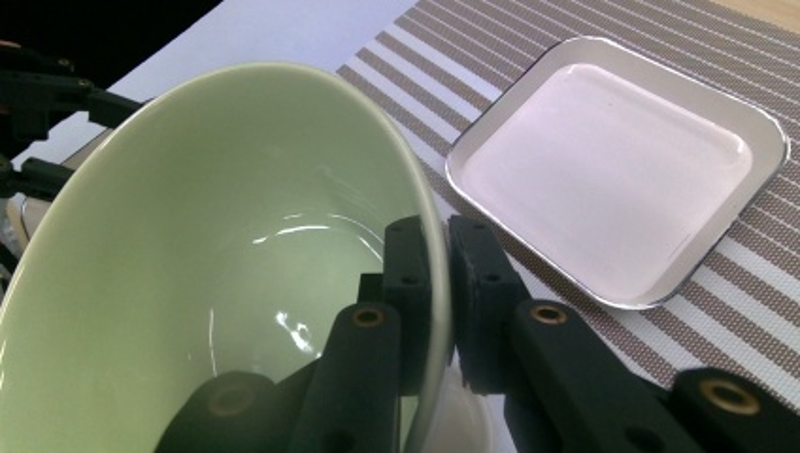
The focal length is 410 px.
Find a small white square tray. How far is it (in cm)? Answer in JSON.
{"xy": [616, 161], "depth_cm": 25.9}
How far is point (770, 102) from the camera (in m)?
0.255
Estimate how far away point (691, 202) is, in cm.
23.8
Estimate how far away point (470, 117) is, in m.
0.297
